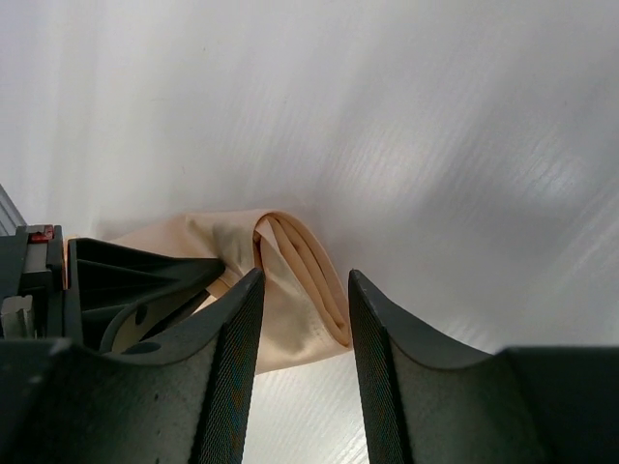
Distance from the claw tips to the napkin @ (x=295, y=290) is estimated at 3.3 cm.
